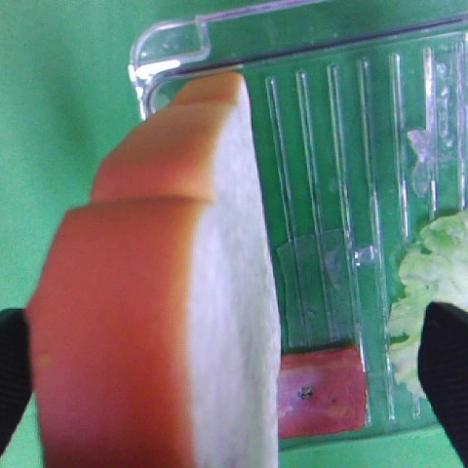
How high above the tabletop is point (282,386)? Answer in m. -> 0.000
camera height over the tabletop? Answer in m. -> 0.178
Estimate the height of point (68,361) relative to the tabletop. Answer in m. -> 0.126
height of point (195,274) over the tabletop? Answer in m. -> 0.118
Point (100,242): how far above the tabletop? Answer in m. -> 0.118
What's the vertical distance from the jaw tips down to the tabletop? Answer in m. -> 0.074
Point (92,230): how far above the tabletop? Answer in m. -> 0.117
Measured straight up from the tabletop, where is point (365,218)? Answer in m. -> 0.000
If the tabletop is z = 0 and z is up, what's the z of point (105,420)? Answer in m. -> 0.128
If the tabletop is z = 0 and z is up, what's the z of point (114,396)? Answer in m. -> 0.128
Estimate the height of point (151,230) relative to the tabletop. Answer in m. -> 0.117
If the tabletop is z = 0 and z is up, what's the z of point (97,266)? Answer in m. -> 0.121
